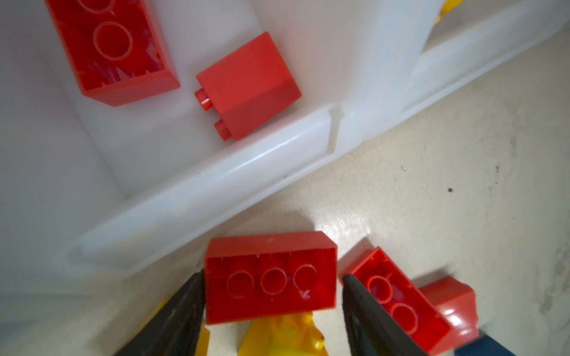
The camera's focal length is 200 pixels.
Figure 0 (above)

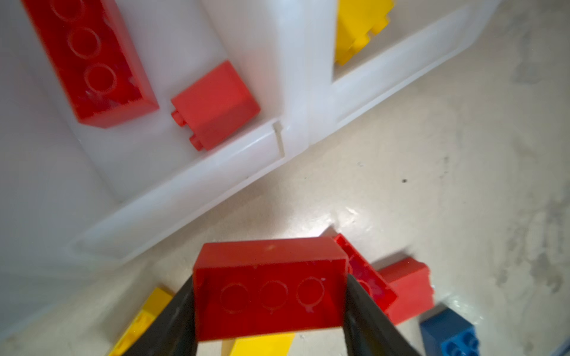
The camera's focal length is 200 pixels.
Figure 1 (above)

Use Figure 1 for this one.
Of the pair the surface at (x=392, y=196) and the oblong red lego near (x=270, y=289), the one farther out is the surface at (x=392, y=196).
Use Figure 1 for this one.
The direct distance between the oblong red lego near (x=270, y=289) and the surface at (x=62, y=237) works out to 0.082 metres.
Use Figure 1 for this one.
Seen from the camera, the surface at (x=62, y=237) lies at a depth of 0.076 metres.
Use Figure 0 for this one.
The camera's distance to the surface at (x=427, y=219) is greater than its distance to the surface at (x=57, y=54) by 0.046 metres.
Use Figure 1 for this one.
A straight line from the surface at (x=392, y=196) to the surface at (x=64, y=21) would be 0.221 metres long.
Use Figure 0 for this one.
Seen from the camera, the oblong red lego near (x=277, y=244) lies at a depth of 0.101 metres.
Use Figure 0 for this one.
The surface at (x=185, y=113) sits 0.101 metres from the camera.
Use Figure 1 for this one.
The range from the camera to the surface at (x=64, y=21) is 0.094 metres.
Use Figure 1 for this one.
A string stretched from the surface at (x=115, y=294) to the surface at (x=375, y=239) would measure 0.186 metres.
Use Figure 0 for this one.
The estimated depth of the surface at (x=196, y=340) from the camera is 0.084 metres.
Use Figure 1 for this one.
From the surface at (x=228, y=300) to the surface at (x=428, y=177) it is 0.173 metres.
